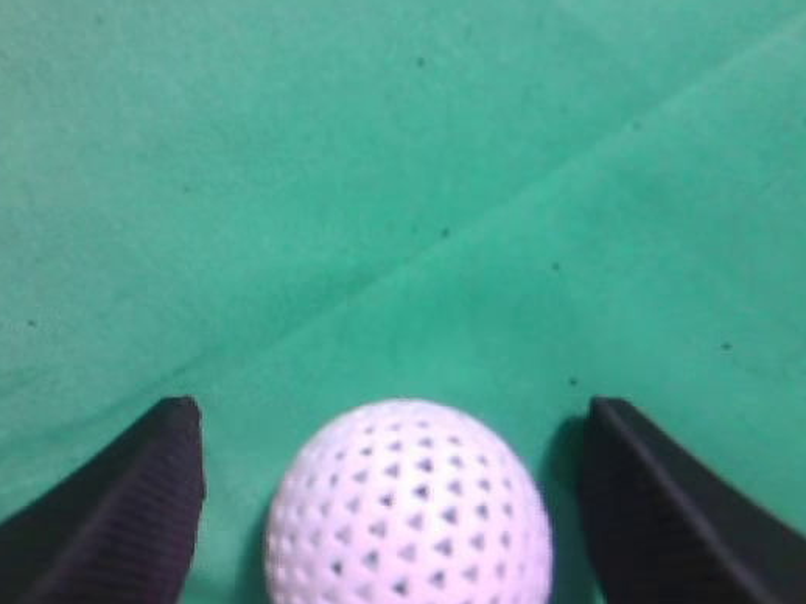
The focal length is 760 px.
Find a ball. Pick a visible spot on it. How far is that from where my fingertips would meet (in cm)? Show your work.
Where the fingertips would meet: pixel (398, 457), depth ~ 12.0 cm
Ball: pixel (410, 523), depth ~ 9.0 cm
Forward = object depth - fingertip depth = 9.0 - 12.0 = -3.0 cm
Right of the fingertips ~ 0.1 cm
Down from the fingertips ~ 0.0 cm
Total distance = sqrt(forward**2 + right**2 + down**2) = sqrt((-3.0)**2 + 0.1**2 + 0.0**2) = 3.0 cm
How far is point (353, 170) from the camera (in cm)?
12.8
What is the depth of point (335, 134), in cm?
12.7
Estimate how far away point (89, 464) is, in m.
0.093
